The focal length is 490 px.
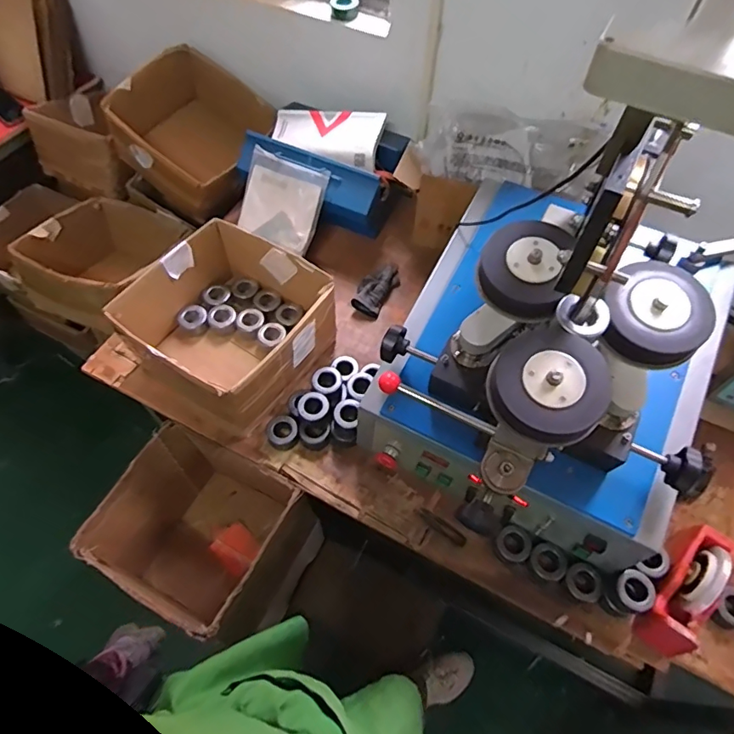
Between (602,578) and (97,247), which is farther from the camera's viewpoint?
(97,247)

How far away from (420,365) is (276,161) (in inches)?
24.92

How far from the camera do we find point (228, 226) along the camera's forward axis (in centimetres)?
104.0

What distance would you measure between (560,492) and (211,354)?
0.738m

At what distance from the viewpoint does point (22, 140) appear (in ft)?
4.562

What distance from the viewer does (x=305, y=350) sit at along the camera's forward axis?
3.169 feet

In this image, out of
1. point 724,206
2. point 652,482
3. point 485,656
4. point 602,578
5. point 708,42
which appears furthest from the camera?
point 485,656

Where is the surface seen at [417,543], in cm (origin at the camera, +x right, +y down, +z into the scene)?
(9.0, 31.5, 87.7)

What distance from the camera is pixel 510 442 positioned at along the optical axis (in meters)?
0.651

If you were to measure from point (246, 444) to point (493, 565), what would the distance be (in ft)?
1.671

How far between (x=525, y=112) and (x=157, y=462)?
1017mm

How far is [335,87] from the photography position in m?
1.280

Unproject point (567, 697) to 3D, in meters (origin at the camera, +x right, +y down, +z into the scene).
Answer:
(0.517, 0.852, 1.265)

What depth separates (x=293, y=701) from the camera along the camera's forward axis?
502mm

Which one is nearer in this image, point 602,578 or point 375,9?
point 602,578

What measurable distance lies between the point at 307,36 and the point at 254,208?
449mm

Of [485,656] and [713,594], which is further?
[485,656]

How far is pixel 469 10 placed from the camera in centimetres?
90.1

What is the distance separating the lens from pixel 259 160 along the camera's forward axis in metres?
1.133

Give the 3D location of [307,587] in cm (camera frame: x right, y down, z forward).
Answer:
(-16.7, 61.5, 137.0)

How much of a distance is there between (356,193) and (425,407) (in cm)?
56.4

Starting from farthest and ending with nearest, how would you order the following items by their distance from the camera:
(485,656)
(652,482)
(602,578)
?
1. (485,656)
2. (602,578)
3. (652,482)

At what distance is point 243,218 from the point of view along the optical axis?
1.168 metres
